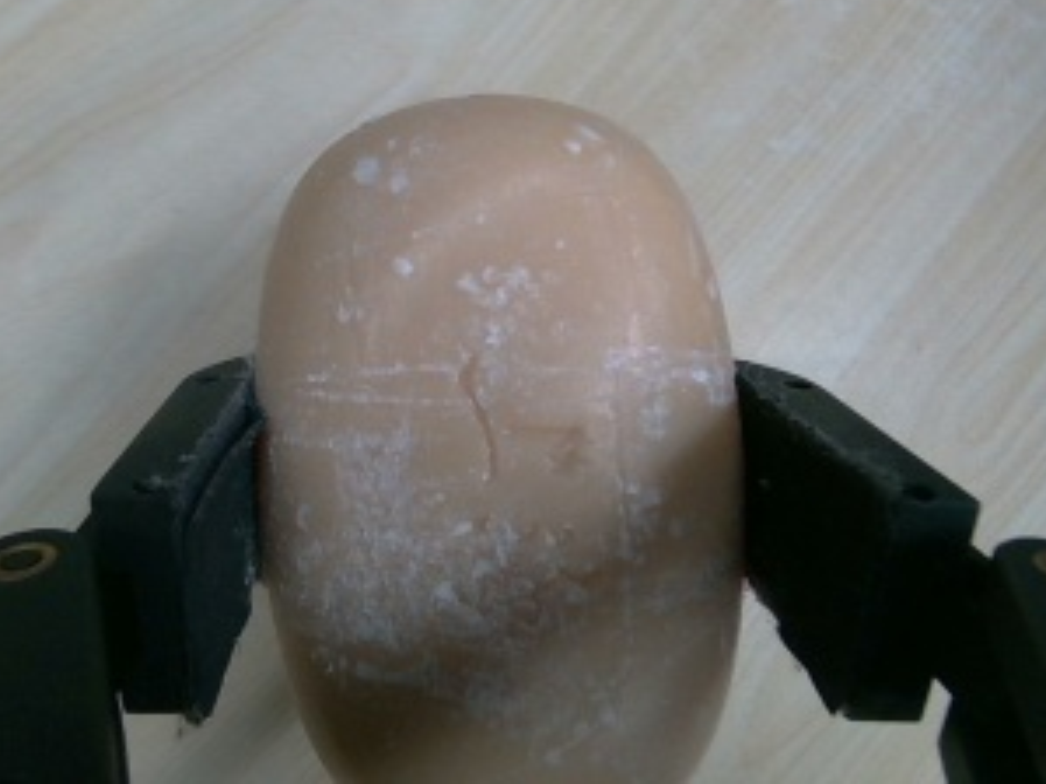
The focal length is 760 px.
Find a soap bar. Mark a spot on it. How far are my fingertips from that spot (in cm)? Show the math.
Where the fingertips would meet: at (491, 414), depth: about 11.4 cm
Soap bar: at (495, 390), depth: about 7.8 cm
Forward = object depth - fingertip depth = 7.8 - 11.4 = -3.6 cm
Right of the fingertips: about -0.3 cm
Down from the fingertips: about -0.5 cm
Distance = sqrt(forward^2 + right^2 + down^2) = sqrt((-3.6)^2 + (-0.3)^2 + (-0.5)^2) = 3.6 cm
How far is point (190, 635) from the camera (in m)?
0.070
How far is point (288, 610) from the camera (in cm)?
8.4
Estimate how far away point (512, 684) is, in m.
0.079
